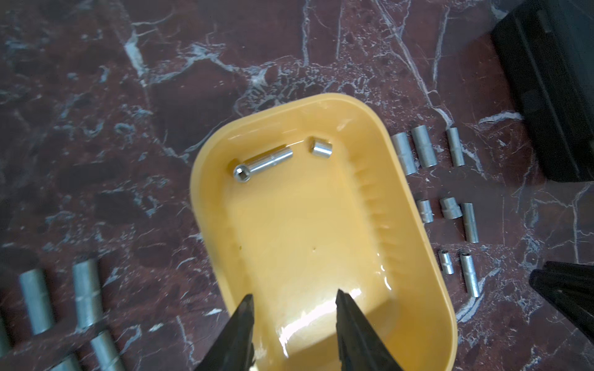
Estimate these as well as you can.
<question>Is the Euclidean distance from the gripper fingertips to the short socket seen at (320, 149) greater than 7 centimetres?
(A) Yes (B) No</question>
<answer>A</answer>
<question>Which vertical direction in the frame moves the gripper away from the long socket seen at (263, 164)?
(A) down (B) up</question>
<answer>A</answer>
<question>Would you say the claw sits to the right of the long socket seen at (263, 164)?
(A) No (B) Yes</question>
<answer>B</answer>
